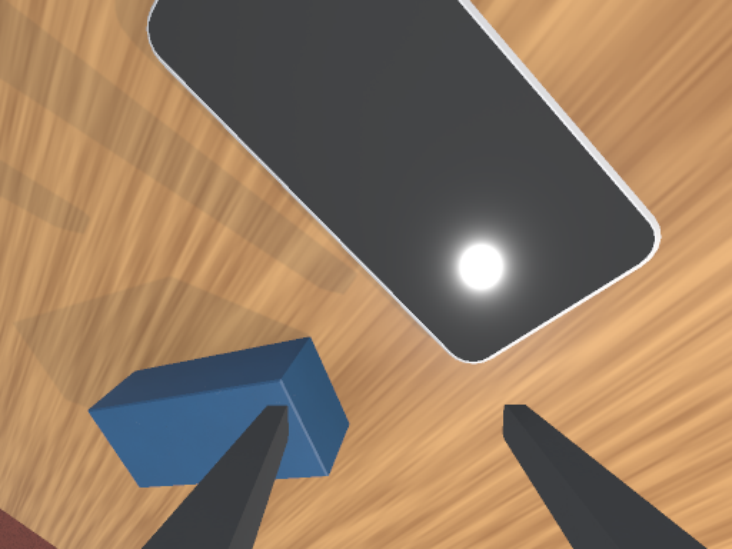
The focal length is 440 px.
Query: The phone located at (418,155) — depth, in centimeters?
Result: 12.8cm
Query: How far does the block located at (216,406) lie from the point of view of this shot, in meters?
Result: 0.163m
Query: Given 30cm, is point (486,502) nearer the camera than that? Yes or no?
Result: yes
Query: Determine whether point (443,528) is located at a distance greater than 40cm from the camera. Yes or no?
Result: no
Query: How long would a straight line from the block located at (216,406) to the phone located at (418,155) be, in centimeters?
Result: 11.6cm
